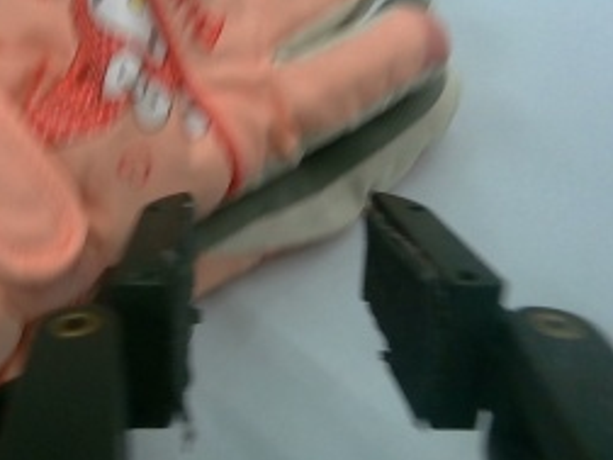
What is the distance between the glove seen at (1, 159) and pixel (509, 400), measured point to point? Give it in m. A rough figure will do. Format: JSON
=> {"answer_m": 0.09}
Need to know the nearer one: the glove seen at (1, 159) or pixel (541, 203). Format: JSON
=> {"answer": "glove seen at (1, 159)"}
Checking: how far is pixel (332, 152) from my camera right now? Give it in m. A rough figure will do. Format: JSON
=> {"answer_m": 0.16}
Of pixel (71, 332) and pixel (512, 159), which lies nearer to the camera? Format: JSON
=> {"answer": "pixel (71, 332)"}
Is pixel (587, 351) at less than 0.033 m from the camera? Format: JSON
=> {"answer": false}
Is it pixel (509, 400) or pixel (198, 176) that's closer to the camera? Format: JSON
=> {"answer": "pixel (509, 400)"}
